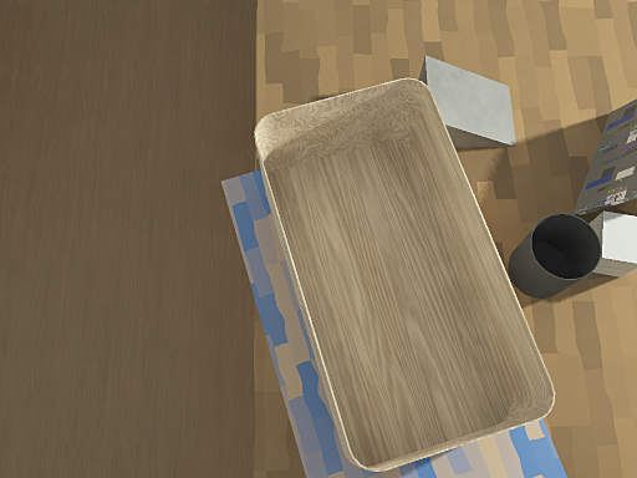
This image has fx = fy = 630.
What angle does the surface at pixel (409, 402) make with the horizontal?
0 degrees

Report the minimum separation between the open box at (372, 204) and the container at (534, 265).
2.3 inches

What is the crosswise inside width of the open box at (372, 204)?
8.2 inches

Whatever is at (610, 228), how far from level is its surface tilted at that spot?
1 degree

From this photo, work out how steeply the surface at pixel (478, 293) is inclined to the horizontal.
90 degrees

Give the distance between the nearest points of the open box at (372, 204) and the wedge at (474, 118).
0.5 inches

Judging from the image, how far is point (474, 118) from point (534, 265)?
9.0 inches

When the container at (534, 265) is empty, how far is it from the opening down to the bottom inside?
3.7 inches

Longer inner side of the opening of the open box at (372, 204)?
15.6 inches

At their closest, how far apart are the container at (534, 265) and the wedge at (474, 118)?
5.4 inches

